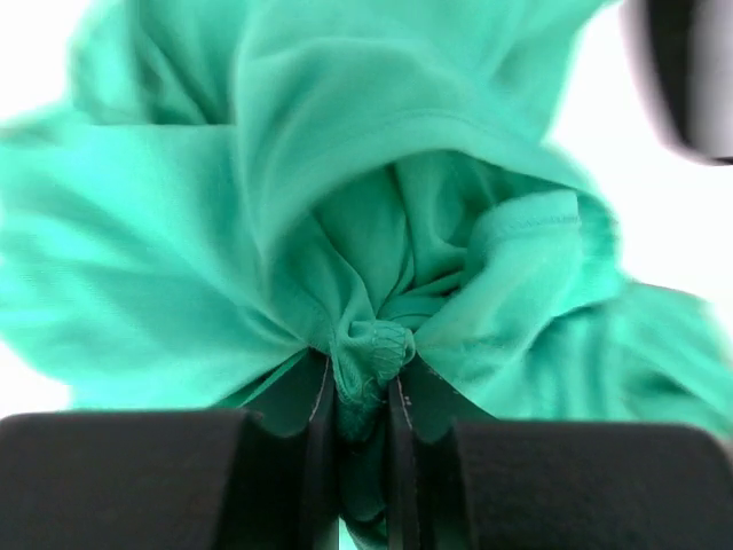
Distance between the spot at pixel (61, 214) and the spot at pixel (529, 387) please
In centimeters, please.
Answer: 17.7 cm.
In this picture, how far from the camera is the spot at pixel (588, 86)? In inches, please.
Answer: 8.2 in.
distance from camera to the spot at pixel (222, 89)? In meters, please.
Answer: 0.165 m.
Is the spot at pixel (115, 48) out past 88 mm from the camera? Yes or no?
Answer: Yes.
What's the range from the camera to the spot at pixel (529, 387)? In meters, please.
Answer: 0.172 m.
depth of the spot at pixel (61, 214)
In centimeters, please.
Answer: 14.4 cm.
